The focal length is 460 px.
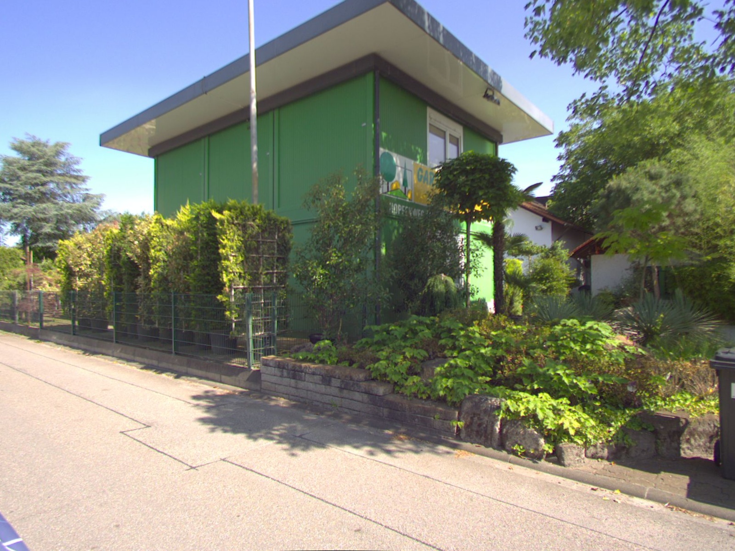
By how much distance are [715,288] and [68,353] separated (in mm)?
19784

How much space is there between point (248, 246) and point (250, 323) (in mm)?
1247

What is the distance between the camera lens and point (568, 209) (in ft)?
89.2

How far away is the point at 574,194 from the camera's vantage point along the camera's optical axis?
26326 millimetres

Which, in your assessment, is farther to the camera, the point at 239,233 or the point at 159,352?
the point at 159,352

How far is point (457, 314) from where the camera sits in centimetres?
675

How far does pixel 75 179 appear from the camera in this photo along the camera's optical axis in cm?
5295

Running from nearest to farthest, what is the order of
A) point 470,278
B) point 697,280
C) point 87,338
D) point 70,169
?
point 470,278, point 87,338, point 697,280, point 70,169

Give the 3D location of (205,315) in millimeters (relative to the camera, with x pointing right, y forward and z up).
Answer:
(-2758, 7624, -652)

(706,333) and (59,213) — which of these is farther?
(59,213)

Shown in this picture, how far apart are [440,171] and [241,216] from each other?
5805mm

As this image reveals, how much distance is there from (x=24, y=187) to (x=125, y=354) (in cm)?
4943

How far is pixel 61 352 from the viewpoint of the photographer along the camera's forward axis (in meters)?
10.4

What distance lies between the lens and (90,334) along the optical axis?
1107cm

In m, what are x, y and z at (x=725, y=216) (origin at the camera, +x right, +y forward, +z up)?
(12.30, 16.63, 1.99)

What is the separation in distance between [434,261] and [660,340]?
12.0ft

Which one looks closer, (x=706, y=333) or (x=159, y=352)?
(x=706, y=333)

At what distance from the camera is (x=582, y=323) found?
220 inches

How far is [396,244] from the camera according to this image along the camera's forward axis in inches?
379

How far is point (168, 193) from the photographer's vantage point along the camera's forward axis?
14005mm

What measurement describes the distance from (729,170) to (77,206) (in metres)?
53.8

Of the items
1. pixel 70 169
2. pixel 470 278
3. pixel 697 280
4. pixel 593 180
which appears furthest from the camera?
pixel 70 169

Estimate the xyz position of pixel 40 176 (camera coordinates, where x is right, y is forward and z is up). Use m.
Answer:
(-35.28, 47.34, 10.38)
